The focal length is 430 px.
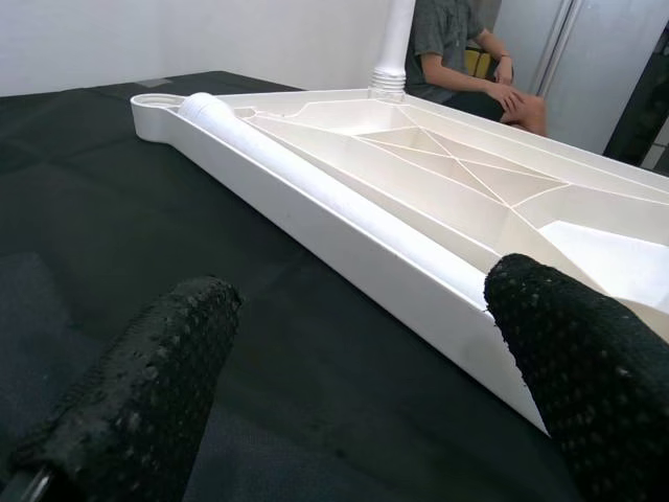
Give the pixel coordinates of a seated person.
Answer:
(460, 51)

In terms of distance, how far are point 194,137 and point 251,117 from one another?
6.2cm

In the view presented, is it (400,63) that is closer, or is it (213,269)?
(213,269)

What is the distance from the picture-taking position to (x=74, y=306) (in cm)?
20.3

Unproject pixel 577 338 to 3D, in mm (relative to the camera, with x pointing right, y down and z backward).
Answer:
(40, 15, -71)

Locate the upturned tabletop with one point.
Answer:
[418,208]

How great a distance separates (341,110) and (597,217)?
0.310m

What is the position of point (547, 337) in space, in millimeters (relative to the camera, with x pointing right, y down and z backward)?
(39, 17, -79)

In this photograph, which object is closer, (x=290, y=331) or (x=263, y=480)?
(x=263, y=480)

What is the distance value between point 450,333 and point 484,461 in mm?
59

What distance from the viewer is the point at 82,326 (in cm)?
19.3

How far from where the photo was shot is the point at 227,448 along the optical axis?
0.503ft

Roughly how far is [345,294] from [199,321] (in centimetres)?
17.9

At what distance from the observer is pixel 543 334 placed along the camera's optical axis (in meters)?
0.080

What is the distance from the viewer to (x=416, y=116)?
54.8 centimetres

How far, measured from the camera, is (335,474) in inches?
5.98

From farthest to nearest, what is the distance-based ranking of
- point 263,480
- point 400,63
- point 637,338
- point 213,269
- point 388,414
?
point 400,63, point 213,269, point 388,414, point 263,480, point 637,338

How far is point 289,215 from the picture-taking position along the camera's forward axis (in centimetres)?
29.2

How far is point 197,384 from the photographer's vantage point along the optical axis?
0.075 metres
